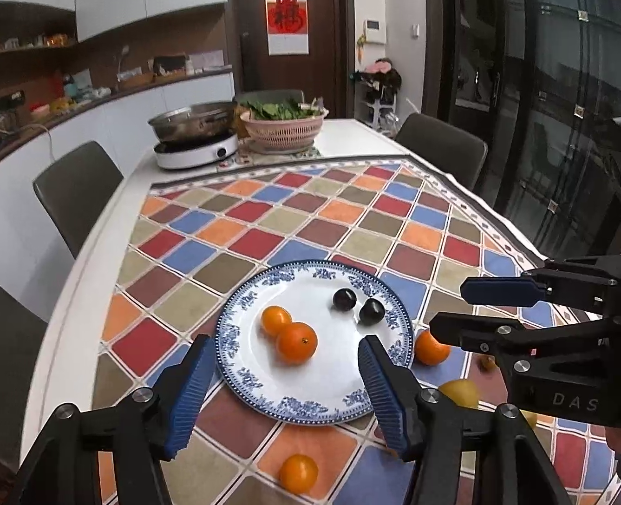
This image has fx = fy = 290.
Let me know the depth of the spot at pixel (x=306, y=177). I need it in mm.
About 637 mm.
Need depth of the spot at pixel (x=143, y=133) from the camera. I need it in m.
About 1.549 m.
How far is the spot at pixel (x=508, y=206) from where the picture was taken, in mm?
About 1310 mm.
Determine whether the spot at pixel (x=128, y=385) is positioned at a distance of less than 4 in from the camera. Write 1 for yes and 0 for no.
0
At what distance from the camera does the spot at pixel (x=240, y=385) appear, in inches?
About 9.6 in.
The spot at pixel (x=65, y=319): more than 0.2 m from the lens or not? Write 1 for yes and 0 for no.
1
